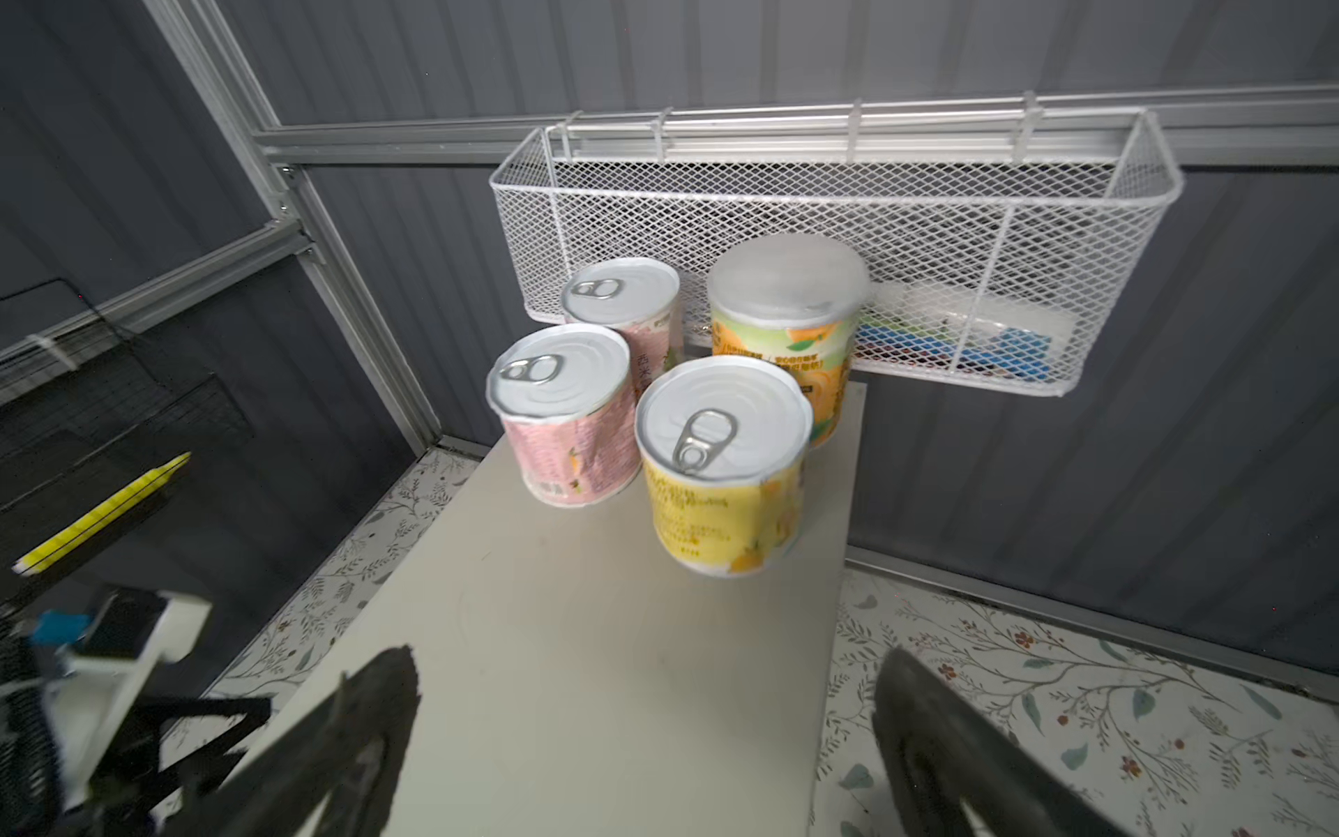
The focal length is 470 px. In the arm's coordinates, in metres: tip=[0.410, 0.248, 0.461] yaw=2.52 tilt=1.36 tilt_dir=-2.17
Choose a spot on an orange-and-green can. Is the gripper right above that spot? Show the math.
Orange-and-green can: at (788, 286)
Spot straight below the gripper: (677, 817)
Error right in the picture ≈ 0.070 m
Error up in the picture ≈ 0.161 m
Picture right, in the arm's axes = (cos(yaw), sin(yaw)) = (cos(2.52), sin(2.52)) = (-0.813, 0.582)
Picture up, in the arm's axes = (-sin(yaw), cos(yaw)) = (-0.582, -0.813)
Move = error right × picture right + error up × picture up = 0.070 × (-0.813, 0.582) + 0.161 × (-0.582, -0.813) = (-0.151, -0.090) m
Goal = tip + move = (0.410, 0.248) + (-0.151, -0.090) = (0.259, 0.158) m
Length of the move = √((-0.151)² + (-0.090)²) = 0.176 m
Lined up (within 0.02 m)? 0.176 ≥ 0.02, so no
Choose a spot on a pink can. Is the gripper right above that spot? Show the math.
Pink can: at (621, 294)
Spot straight below the gripper: (677, 817)
Error right in the picture ≈ -0.016 m
Error up in the picture ≈ 0.223 m
Picture right, in the arm's axes = (cos(yaw), sin(yaw)) = (cos(2.52), sin(2.52)) = (-0.813, 0.582)
Picture up, in the arm's axes = (-sin(yaw), cos(yaw)) = (-0.582, -0.813)
Move = error right × picture right + error up × picture up = -0.016 × (-0.813, 0.582) + 0.223 × (-0.582, -0.813) = (-0.117, -0.191) m
Goal = tip + move = (0.410, 0.248) + (-0.117, -0.191) = (0.293, 0.057) m
Length of the move = √((-0.117)² + (-0.191)²) = 0.224 m
Lined up (within 0.02 m)? 0.224 ≥ 0.02, so no
